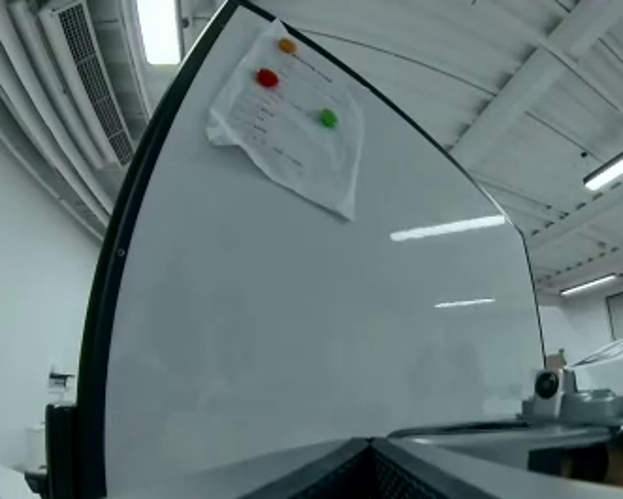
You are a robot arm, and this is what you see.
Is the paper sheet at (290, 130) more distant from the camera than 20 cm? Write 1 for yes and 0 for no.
1
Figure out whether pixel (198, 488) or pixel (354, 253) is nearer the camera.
pixel (198, 488)
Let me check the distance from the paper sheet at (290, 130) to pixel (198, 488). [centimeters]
37
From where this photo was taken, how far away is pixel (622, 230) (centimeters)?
255
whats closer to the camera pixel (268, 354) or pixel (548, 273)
pixel (268, 354)
